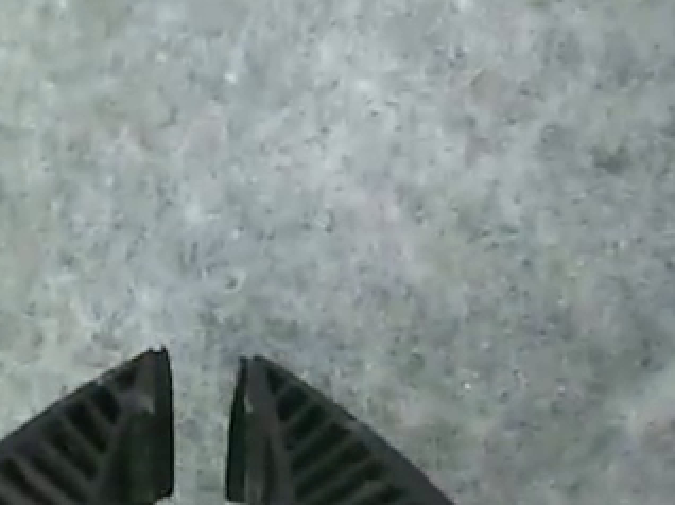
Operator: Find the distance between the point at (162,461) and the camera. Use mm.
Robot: 121 mm
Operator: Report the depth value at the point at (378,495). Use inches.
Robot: 4.2 in
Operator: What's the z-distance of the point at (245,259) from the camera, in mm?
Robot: 146 mm
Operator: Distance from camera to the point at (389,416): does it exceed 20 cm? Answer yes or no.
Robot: no
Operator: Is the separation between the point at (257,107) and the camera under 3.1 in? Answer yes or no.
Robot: no
